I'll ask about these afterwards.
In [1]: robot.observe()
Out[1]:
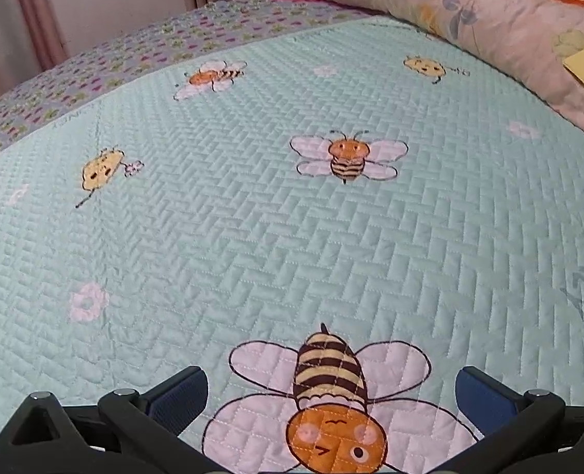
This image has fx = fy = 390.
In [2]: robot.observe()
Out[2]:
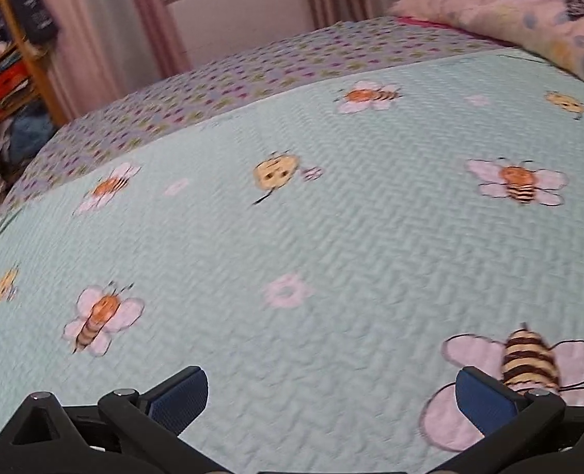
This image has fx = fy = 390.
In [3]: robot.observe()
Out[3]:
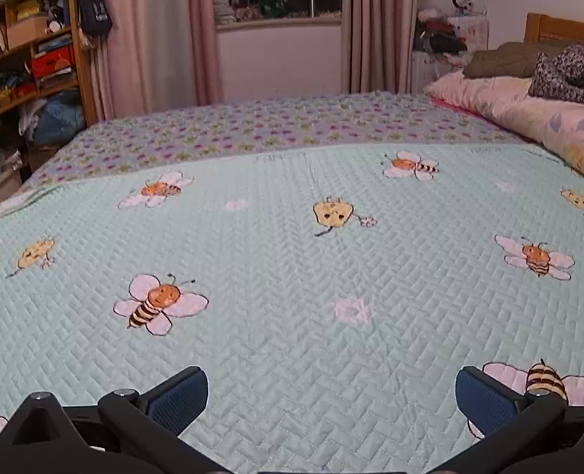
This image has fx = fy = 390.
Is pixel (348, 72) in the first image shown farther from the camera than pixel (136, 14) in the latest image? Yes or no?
no
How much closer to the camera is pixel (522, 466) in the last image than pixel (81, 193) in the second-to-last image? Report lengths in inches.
29.8
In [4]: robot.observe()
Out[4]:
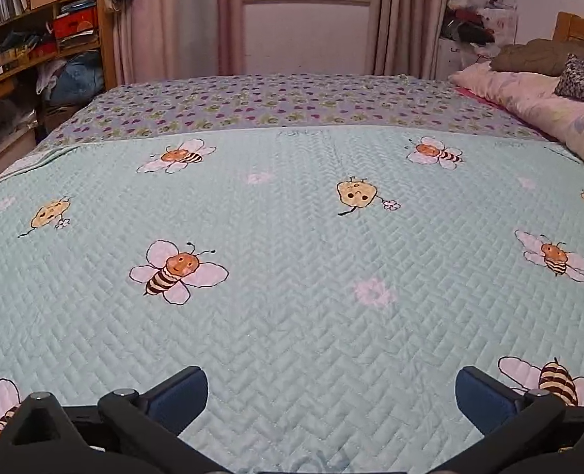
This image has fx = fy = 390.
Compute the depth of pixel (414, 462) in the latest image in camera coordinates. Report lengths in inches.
11.2
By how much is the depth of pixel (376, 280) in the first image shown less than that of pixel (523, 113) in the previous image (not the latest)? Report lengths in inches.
29.5
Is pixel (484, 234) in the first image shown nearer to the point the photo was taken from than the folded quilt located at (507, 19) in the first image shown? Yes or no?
yes
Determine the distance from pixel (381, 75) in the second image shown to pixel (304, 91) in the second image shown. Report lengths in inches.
7.5
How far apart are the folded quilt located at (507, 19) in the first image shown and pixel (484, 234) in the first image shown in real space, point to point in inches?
20.6
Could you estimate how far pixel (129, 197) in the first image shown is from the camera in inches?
18.3
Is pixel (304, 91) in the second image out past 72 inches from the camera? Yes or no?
no
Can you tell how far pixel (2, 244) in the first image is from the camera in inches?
17.9
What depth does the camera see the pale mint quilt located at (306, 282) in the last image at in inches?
19.0
